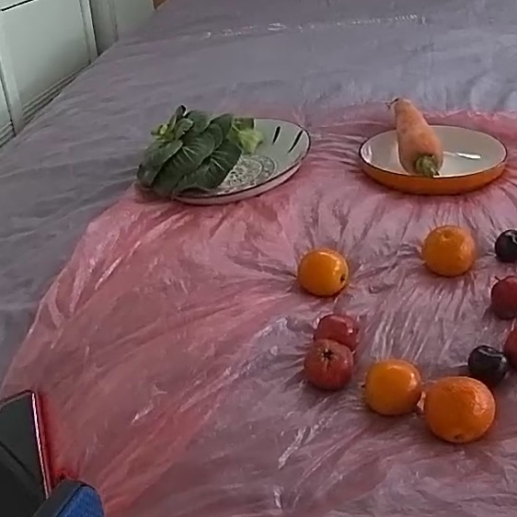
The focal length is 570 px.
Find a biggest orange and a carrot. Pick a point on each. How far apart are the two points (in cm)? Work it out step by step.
Biggest orange: at (458, 405), depth: about 33.9 cm
Carrot: at (422, 155), depth: about 57.9 cm
Gap in the image plane: about 22.9 cm
Depth gap = 57.9 - 33.9 = 24.0 cm
Straight-line distance = sqrt(gap in the image plane^2 + depth gap^2) = sqrt(22.9^2 + 24.0^2) = 33.2 cm
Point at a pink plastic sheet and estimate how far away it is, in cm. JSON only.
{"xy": [274, 512], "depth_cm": 30.5}
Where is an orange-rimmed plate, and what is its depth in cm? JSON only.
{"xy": [473, 164], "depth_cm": 62.3}
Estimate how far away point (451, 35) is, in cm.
109.5
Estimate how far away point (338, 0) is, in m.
1.289
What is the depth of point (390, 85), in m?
0.840
